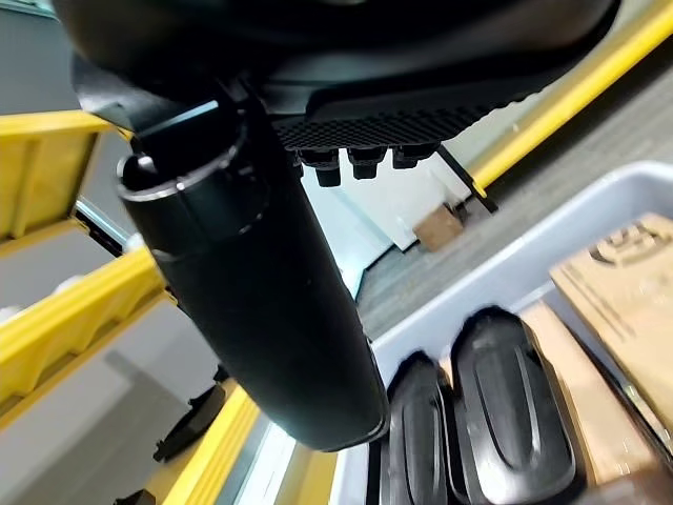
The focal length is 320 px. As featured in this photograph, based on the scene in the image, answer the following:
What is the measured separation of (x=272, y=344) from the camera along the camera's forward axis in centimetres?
7.0

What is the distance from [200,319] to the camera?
0.067 m

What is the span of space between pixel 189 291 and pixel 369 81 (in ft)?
0.174

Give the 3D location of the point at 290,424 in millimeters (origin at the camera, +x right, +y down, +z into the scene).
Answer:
(-12, 45, 88)

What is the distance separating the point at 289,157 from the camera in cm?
6.4

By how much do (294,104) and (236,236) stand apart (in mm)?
28

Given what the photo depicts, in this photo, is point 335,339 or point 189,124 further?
point 335,339

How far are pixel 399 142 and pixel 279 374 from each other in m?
0.066

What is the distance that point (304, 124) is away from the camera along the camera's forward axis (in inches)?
2.76

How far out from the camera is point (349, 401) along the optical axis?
0.283ft

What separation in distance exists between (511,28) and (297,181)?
0.148ft

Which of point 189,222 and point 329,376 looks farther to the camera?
point 329,376

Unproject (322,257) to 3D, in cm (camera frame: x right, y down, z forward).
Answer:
(-0.3, -0.1, 7.0)

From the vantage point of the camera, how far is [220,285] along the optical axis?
0.061 m

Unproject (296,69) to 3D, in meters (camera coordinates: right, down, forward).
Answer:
(-0.007, -0.033, 0.055)

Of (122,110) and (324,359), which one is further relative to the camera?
(324,359)

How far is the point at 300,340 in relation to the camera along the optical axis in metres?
0.071

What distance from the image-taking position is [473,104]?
65 millimetres

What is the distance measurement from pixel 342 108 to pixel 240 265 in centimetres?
3.7

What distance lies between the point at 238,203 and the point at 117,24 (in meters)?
0.028

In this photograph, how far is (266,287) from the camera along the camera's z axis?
63 millimetres
